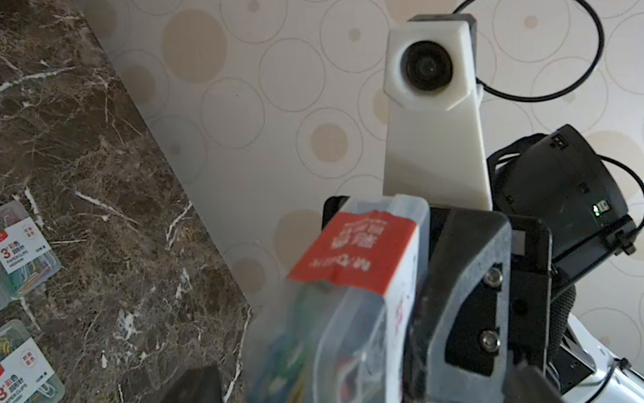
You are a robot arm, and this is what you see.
<question>What depth would a depth sensor at the camera report for pixel x=174, y=315?</question>
<answer>23.5 in</answer>
<question>What distance is pixel x=497, y=58 from the camera at?</question>
<answer>25.0 in</answer>
<question>How far off is pixel x=338, y=170 from whoever took this picture?</question>
<answer>28.8 in</answer>
<question>Give me the range from the camera to pixel x=301, y=16.</question>
<answer>26.6 in</answer>
<question>If you measured straight from pixel x=174, y=315 to pixel x=308, y=101 with a ruler, what would you get?</question>
<answer>12.8 in</answer>
<question>Quick check: how far is pixel x=497, y=58 from pixel x=233, y=193?</question>
<answer>17.6 in</answer>
<question>Checking: how far is pixel x=174, y=46 from my camera right now?</question>
<answer>28.6 in</answer>
<question>depth from camera for pixel x=308, y=101</question>
<answer>28.0 in</answer>
